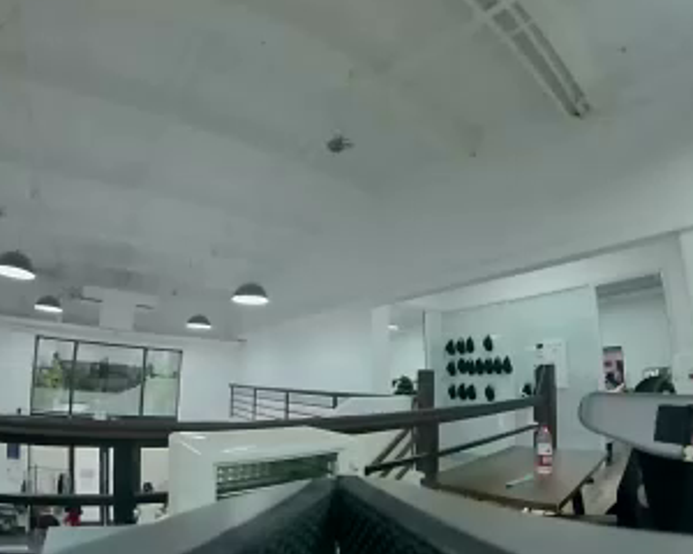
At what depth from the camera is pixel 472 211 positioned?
3572mm

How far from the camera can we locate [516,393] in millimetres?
4638

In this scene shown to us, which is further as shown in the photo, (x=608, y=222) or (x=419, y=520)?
(x=608, y=222)

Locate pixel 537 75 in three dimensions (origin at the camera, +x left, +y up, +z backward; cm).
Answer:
(-143.3, 153.8, -230.7)

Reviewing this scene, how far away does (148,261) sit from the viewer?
16.472ft

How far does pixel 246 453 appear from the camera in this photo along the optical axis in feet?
2.015

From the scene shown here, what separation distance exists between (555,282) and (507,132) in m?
2.261

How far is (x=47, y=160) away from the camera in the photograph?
3007 mm

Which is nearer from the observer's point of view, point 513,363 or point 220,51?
point 220,51

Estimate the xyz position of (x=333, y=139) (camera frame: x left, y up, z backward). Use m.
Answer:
(0.090, 1.042, -2.572)

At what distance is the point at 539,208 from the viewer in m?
3.036

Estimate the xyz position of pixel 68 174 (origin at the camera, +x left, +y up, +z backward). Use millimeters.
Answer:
(3123, 1231, -3261)

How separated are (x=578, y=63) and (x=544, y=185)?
1144mm

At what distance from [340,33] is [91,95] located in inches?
87.63

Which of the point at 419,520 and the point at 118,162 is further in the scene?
the point at 118,162

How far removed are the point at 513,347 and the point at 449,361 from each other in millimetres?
1072

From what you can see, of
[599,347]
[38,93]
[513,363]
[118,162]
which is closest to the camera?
[38,93]

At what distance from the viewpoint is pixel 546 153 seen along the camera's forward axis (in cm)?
304.4

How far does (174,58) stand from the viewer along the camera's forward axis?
7.925 ft

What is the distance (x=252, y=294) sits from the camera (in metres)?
4.453

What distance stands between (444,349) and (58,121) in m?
5.947

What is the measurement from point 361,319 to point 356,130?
2575mm

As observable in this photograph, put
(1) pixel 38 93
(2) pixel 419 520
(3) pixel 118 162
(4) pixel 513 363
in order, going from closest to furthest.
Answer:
(2) pixel 419 520
(1) pixel 38 93
(3) pixel 118 162
(4) pixel 513 363
